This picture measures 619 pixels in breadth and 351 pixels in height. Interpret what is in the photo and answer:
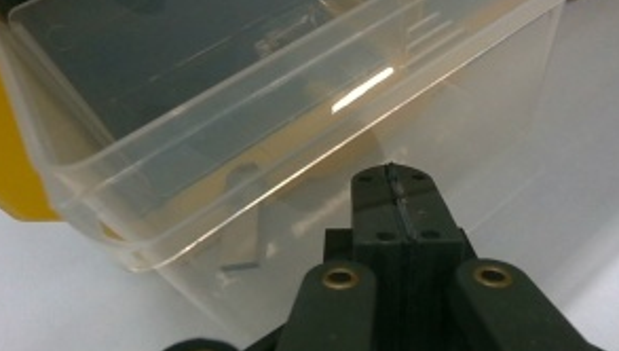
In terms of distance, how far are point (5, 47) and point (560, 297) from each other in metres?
0.160

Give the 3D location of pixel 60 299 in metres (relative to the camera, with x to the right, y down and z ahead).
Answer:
(-0.091, 0.045, 0.175)

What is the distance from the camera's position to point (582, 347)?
0.049 meters

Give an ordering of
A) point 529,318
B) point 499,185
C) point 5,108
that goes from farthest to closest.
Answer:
point 499,185
point 5,108
point 529,318

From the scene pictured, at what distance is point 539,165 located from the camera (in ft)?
0.549

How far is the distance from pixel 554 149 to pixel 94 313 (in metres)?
0.181

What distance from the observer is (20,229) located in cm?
20.3

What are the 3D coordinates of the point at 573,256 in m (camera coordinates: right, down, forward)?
(0.087, 0.027, 0.144)

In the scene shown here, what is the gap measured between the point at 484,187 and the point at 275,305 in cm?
8.7

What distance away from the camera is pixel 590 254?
0.143m

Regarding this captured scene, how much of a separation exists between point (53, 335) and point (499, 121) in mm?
186

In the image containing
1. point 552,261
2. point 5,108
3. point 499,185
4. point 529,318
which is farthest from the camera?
point 499,185

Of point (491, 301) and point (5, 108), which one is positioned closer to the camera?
point (491, 301)

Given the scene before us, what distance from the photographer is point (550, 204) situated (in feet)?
0.516

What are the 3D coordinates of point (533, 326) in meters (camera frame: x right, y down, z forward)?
(0.027, 0.018, 0.053)

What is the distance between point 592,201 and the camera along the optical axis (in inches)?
6.06

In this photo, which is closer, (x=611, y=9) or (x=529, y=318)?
(x=529, y=318)

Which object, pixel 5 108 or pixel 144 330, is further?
pixel 144 330

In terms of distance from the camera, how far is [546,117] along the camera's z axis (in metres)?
0.181

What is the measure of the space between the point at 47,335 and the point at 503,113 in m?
0.192

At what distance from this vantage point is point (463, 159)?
6.94 inches

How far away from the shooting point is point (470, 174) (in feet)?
0.563
